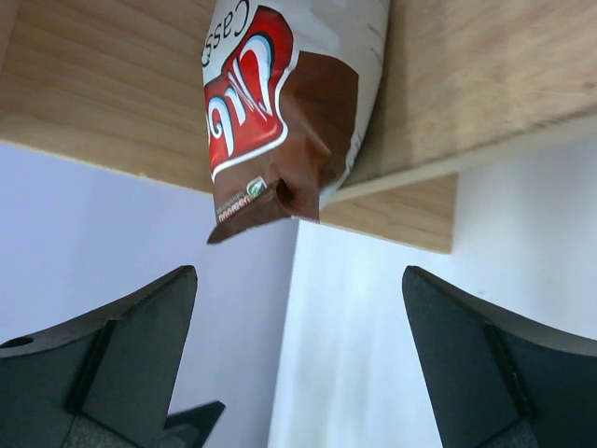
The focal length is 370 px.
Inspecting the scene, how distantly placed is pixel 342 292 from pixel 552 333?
49.7cm

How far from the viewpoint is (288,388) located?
65.7cm

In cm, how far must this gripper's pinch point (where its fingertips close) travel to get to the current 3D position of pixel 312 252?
54.2

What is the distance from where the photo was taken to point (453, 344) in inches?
3.99

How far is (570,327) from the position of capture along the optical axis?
0.285 meters

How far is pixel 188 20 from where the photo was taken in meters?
0.284

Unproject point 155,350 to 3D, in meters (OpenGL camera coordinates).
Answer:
(-0.044, -0.037, -0.110)

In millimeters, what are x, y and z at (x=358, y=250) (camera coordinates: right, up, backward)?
(87, -34, -561)

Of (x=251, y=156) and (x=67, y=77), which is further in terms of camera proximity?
(x=67, y=77)

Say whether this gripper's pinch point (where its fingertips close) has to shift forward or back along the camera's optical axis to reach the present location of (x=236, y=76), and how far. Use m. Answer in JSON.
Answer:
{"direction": "forward", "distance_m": 0.044}

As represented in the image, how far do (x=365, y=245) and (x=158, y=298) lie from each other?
1.500ft

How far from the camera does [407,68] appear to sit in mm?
187

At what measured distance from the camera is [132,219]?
66.1 cm

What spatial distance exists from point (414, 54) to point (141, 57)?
198mm

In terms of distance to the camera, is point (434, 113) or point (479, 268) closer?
point (434, 113)

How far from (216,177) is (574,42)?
0.200m

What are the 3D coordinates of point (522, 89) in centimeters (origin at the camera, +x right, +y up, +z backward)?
(7.6, 4.8, -12.5)

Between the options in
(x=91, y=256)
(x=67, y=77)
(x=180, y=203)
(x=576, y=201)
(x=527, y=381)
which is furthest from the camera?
(x=180, y=203)

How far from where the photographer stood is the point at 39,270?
0.586 metres

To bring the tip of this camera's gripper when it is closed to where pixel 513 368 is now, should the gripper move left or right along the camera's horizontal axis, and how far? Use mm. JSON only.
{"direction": "right", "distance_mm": 44}

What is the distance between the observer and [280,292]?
78.0cm

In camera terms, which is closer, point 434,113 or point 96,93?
point 434,113

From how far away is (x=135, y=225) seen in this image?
66.1 cm

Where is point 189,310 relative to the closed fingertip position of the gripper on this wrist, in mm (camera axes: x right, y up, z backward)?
(-42, -13, 6)

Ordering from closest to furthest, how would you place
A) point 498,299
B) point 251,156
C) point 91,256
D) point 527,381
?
point 527,381 → point 251,156 → point 498,299 → point 91,256

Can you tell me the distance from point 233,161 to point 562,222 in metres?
0.278

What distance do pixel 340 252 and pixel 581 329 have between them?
361mm
